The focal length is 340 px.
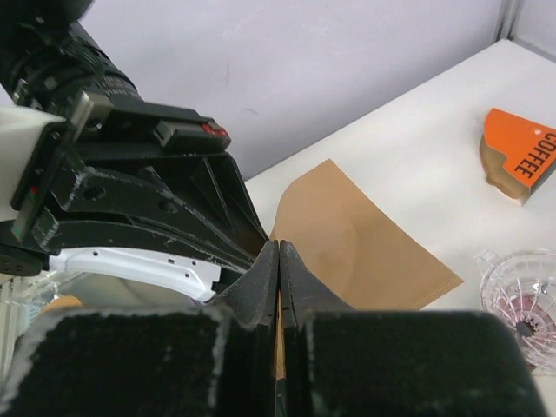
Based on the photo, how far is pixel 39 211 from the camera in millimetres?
139

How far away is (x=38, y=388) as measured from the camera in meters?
0.029

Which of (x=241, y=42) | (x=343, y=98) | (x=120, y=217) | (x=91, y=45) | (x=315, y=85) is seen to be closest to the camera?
(x=120, y=217)

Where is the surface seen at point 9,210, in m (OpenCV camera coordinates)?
(-0.117, 0.000, 0.145)

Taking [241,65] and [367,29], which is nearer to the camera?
[241,65]

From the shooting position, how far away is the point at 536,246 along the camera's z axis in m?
0.504

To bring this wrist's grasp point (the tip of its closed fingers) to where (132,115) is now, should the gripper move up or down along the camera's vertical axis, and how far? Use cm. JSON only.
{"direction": "up", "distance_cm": 5.8}

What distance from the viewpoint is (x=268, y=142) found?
2.460ft

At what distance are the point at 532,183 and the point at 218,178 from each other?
508 mm

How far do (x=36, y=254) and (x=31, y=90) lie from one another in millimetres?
262

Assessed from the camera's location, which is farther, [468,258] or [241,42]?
[241,42]

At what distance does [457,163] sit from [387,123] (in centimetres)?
16.9

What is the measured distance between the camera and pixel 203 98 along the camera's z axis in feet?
2.034

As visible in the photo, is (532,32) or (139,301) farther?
(532,32)

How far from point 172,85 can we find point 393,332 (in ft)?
2.054

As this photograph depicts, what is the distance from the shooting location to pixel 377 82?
2.447 ft

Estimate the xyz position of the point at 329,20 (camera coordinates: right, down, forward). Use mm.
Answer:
(86, -342, 605)

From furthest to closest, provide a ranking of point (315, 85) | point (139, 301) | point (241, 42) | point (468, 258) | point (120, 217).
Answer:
point (315, 85) → point (139, 301) → point (241, 42) → point (468, 258) → point (120, 217)

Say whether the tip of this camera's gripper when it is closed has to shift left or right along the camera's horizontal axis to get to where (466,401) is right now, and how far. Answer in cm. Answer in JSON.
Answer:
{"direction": "right", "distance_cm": 1.7}

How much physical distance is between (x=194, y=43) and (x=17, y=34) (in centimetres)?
42.0

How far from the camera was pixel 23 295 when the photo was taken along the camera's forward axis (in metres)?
0.731

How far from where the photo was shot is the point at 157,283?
42.5 cm

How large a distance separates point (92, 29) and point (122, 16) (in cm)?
4.6

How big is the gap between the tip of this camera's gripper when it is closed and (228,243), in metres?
0.040

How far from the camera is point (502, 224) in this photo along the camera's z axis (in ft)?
1.758

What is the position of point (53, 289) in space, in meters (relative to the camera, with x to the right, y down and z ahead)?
(-0.487, 0.169, 0.717)

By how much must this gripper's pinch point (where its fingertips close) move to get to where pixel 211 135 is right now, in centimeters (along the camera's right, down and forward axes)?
(-3.8, -5.9, 3.9)
